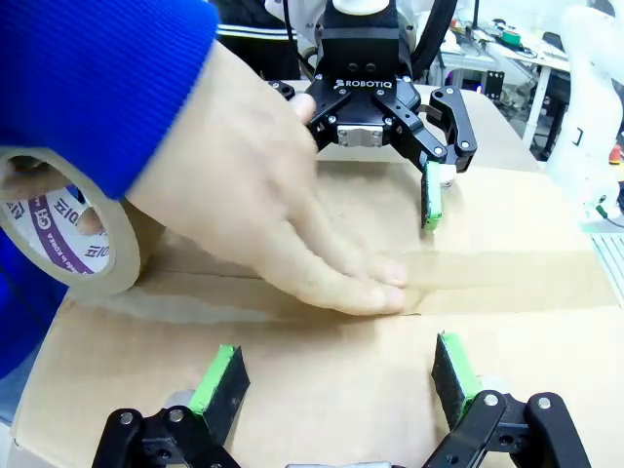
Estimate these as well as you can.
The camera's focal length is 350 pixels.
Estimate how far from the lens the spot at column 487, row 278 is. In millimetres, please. About 193 millimetres.
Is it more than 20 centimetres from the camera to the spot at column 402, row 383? no
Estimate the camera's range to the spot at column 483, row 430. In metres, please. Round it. It's about 0.07 metres away.
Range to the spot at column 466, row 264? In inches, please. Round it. 8 inches, roughly.
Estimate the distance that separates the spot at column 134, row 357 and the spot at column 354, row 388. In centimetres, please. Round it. 12 centimetres or so.
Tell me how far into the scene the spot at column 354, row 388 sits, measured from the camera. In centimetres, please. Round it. It's about 14 centimetres away.
